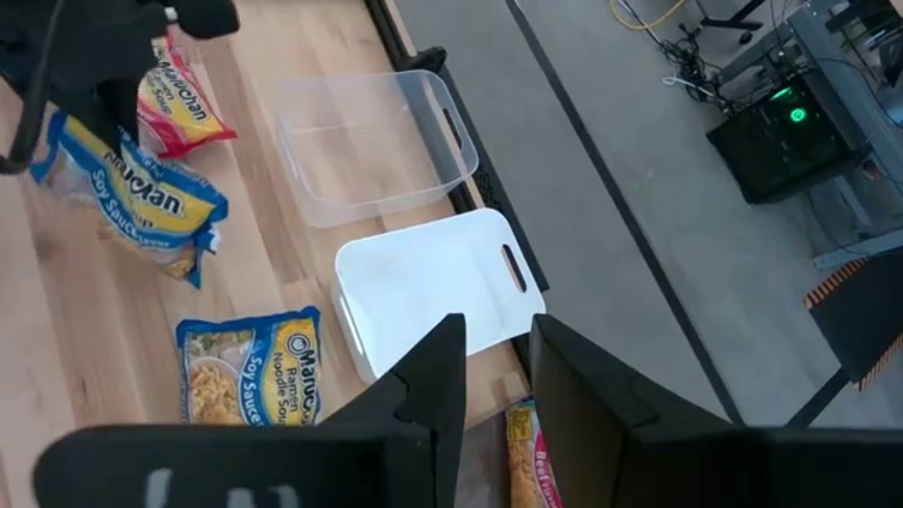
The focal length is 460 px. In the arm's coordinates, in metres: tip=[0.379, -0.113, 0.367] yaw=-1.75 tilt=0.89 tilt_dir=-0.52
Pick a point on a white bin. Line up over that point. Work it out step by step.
White bin: pixel (425, 288)
Going straight down, the gripper lands at: (311, 442)
Error right in the image ~ 0.099 m
Error up in the image ~ 0.165 m
Image right, in the arm's axes = (cos(yaw), sin(yaw)) = (cos(-1.75), sin(-1.75)) = (-0.178, -0.984)
Image up, in the arm's axes = (-sin(yaw), cos(yaw)) = (0.984, -0.178)
Move = error right * image right + error up * image up = 0.099 * (-0.178, -0.984) + 0.165 * (0.984, -0.178) = (0.145, -0.127) m
Goal = tip + move = (0.379, -0.113) + (0.145, -0.127) = (0.524, -0.240) m
Distance to move = sqrt(0.145**2 + (-0.127)**2) = 0.193 m
Already lined up (within 0.02 m)? 0.193 >= 0.02, so no
